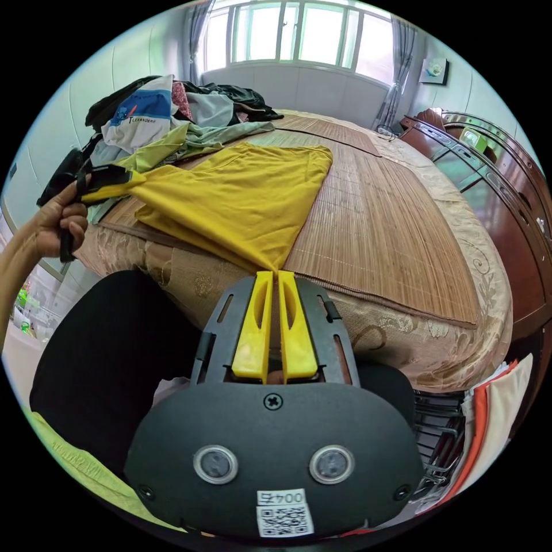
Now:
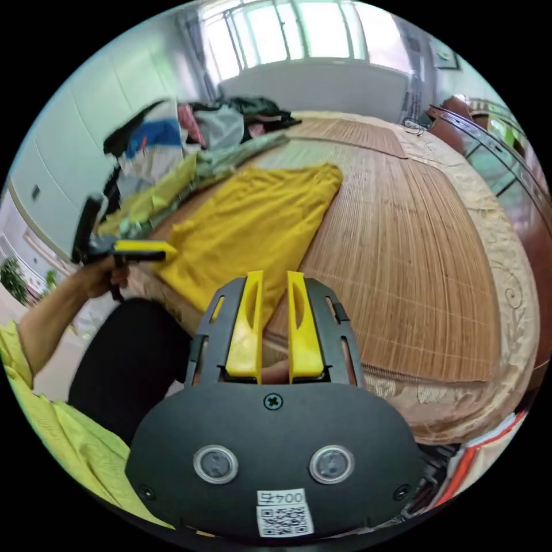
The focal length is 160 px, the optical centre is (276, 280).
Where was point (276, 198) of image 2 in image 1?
[275, 165]
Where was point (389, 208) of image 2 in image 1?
[372, 188]
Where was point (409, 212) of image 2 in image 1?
[388, 194]
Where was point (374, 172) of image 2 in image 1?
[355, 162]
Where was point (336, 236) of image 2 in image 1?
[335, 201]
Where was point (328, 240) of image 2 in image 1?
[329, 202]
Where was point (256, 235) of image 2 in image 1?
[262, 191]
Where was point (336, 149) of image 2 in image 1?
[320, 141]
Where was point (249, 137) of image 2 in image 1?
[237, 121]
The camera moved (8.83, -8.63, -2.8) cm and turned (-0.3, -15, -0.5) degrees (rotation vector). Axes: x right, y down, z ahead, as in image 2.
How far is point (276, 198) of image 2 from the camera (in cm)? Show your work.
Same point in image 1: (275, 165)
Lens distortion: too large to triangulate
Estimated depth: about 36.0 cm
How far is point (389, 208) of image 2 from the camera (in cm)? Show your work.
Same point in image 1: (372, 188)
Lens distortion: too large to triangulate
Estimated depth: about 31.7 cm
